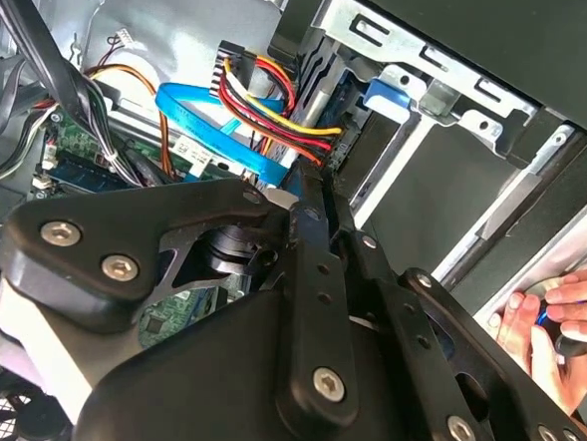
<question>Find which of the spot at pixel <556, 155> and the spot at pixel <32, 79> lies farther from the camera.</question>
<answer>My answer is the spot at pixel <32, 79>.</answer>
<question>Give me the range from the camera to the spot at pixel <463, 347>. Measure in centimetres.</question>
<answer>The depth is 10.3 centimeters.</answer>
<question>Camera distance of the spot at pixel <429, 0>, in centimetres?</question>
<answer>Somewhere near 11.1 centimeters.</answer>
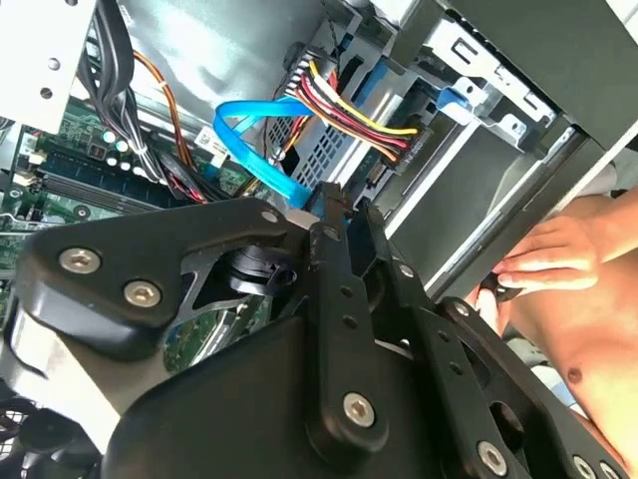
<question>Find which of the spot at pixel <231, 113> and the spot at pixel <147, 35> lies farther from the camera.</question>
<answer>My answer is the spot at pixel <147, 35>.</answer>
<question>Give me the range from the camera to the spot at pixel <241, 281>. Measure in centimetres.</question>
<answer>The depth is 10.9 centimeters.</answer>
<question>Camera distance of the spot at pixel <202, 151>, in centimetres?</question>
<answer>Somewhere near 26.4 centimeters.</answer>
